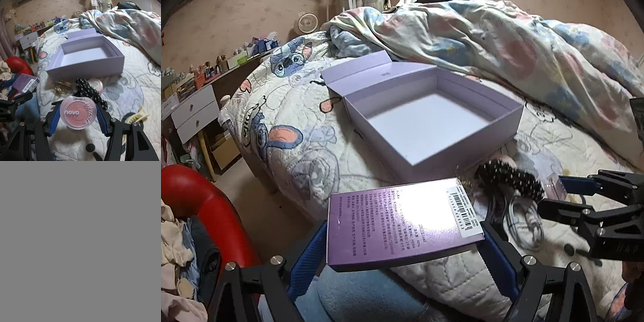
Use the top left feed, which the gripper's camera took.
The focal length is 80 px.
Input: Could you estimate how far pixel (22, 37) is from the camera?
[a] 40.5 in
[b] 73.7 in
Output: [a]
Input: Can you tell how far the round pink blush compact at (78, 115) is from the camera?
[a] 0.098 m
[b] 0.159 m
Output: [a]
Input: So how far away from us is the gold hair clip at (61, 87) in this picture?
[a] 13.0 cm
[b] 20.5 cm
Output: [b]
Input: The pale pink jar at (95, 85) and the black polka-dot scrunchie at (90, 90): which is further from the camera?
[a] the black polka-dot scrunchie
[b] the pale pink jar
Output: [b]
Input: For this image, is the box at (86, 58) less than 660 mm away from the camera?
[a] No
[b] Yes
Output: [b]
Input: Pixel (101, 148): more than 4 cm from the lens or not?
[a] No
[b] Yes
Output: [b]
